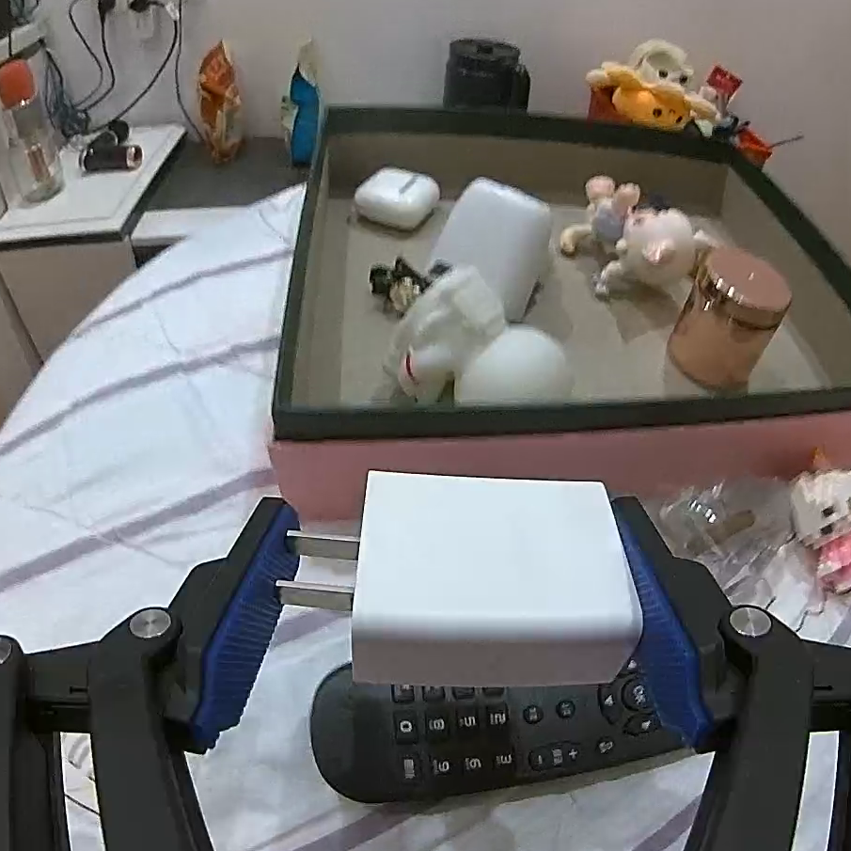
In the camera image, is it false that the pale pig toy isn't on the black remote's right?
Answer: yes
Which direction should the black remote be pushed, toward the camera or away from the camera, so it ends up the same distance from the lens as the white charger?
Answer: toward the camera
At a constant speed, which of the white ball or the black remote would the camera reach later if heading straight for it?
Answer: the white ball
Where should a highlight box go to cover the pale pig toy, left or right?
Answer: right
